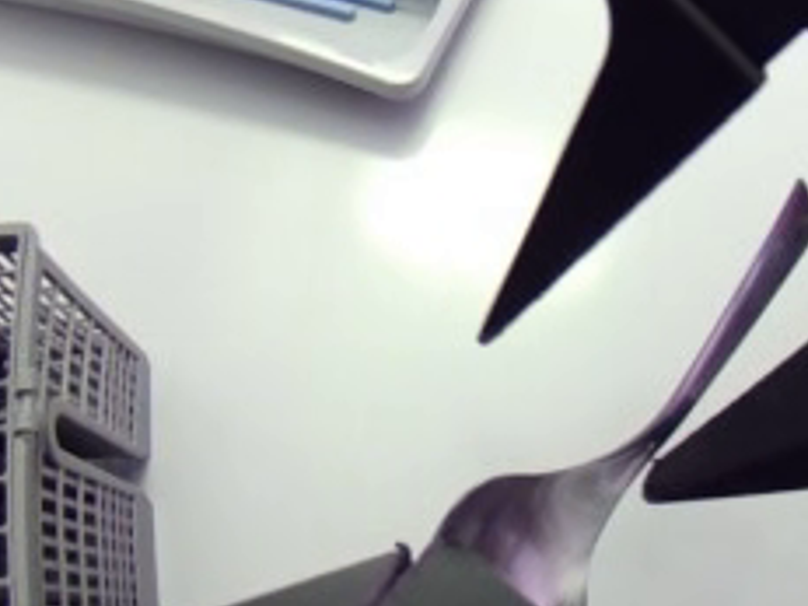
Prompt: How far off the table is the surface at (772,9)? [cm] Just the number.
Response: 24.4

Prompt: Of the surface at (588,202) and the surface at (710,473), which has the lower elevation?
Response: surface at (710,473)

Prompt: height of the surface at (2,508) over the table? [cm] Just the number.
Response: 11.4

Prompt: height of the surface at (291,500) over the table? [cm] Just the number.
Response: 0.0

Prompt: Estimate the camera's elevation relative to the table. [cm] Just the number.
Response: 31.4

